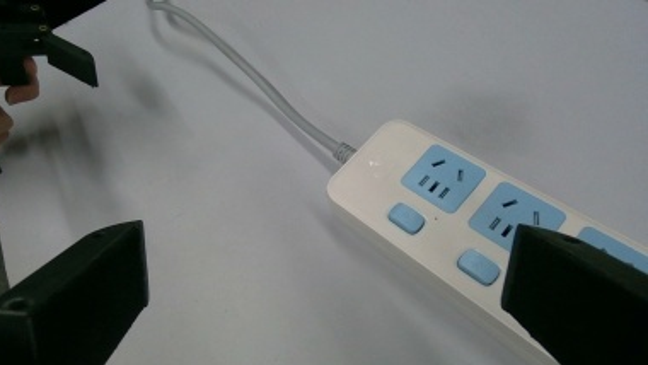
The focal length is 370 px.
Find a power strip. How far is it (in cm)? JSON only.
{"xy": [439, 208], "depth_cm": 19.8}
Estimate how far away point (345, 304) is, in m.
0.213
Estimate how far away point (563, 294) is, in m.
0.076
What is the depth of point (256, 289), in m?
0.230
